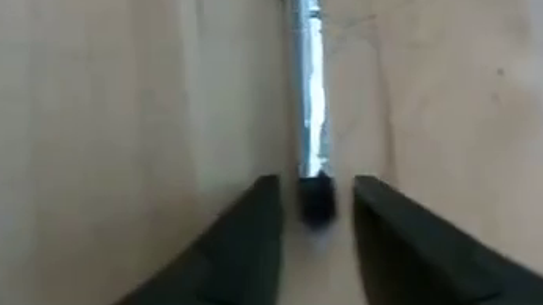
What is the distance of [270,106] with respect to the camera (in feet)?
0.33

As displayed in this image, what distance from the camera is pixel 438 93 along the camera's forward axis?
0.11 m

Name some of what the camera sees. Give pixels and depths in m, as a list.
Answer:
- brush [306,74]: 0.101 m

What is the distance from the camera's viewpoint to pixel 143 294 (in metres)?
0.06

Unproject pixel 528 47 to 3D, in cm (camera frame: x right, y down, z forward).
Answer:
(5.9, -2.4, 11.5)

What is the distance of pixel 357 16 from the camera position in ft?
0.35

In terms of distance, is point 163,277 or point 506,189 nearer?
point 163,277

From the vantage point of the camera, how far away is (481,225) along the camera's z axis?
0.11 m

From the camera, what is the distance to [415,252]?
0.08m

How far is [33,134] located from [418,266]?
0.224 feet

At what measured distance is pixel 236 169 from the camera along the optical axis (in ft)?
0.32

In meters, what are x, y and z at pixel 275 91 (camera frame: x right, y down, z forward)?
(0.001, -0.012, 0.101)

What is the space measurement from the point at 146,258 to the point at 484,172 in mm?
72

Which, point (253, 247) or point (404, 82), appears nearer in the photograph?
point (253, 247)

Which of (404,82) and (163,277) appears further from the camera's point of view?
(404,82)

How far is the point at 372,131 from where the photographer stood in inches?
4.15

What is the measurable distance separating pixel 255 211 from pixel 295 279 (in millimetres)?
20
